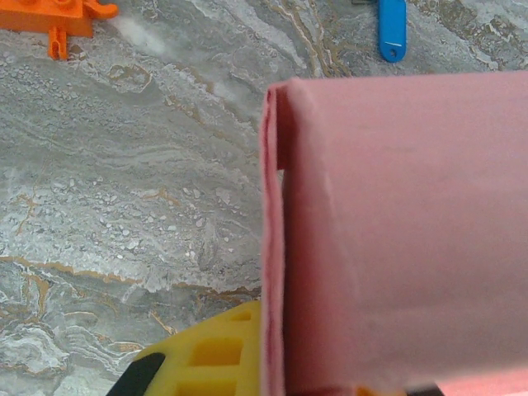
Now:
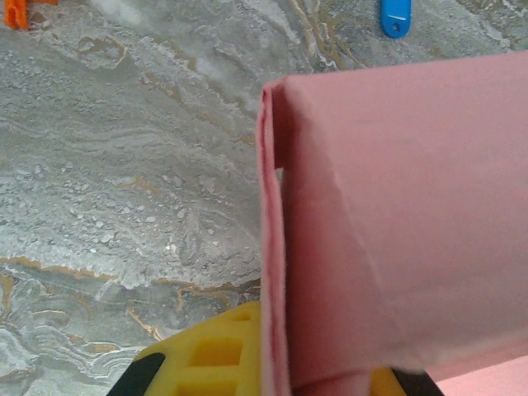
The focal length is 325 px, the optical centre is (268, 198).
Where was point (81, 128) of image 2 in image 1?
[111, 145]
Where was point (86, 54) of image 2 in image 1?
[116, 80]
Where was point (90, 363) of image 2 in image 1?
[115, 361]
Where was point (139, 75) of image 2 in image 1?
[162, 98]
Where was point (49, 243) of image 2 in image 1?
[81, 250]
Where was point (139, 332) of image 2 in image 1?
[160, 332]
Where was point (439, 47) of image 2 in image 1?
[432, 70]
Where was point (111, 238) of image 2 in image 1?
[136, 245]
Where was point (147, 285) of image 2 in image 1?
[168, 288]
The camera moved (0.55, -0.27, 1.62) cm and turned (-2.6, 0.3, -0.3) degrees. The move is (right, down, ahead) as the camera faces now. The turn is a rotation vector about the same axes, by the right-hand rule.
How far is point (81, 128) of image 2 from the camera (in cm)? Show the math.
Same point in image 1: (111, 145)
Lens distortion: small
Corrected for the turn = (111, 145) rotated by (2.6, -0.3, 0.3) degrees = (108, 129)
Shift in x = 108 - 81 = 27 px
Pixels from centre = 108 - 268 = -160 px
Depth = (focal length × move right - pixels from centre × move ahead) / shift = (325 × 0.55 - (-160) × 1.62) / 27 = (178.75 - (-259.2)) / 27 = 437.95 / 27 = 16.2 cm
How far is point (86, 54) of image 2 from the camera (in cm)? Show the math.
Same point in image 1: (116, 80)
Lens distortion: small
Corrected for the turn = (116, 80) rotated by (2.6, -0.3, 0.3) degrees = (112, 62)
Shift in x = 112 - 86 = 26 px
Pixels from centre = 112 - 268 = -156 px
Depth = (focal length × move right - pixels from centre × move ahead) / shift = (325 × 0.55 - (-156) × 1.62) / 26 = (178.75 - (-252.72)) / 26 = 431.47 / 26 = 16.6 cm
